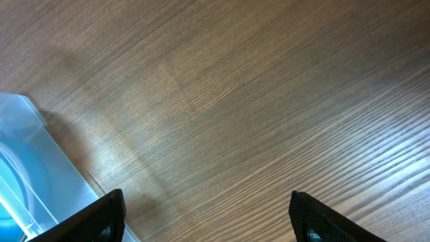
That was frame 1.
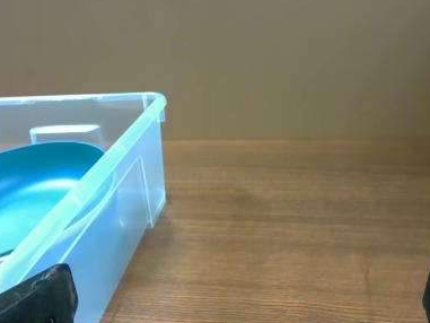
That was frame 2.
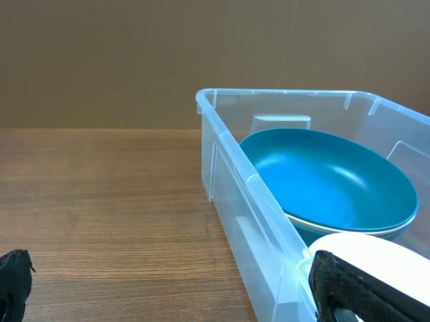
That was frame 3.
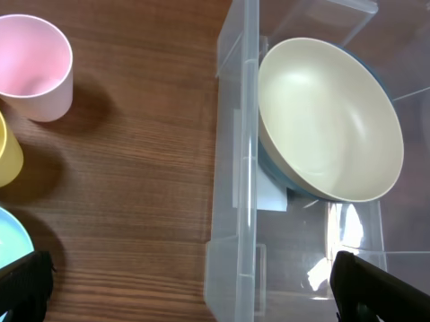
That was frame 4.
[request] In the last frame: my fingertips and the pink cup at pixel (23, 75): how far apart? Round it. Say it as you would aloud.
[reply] thirty centimetres
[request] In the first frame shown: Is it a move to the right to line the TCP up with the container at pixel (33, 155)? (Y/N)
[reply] N
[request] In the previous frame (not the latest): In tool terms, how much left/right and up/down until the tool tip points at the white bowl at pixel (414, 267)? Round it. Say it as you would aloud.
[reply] right nineteen centimetres and down ten centimetres
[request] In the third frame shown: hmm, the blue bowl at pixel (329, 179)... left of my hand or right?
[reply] right
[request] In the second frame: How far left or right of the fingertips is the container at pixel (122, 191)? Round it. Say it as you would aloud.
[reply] left twelve centimetres
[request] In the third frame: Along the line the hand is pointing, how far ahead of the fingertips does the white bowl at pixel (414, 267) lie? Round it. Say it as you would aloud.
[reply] ten centimetres
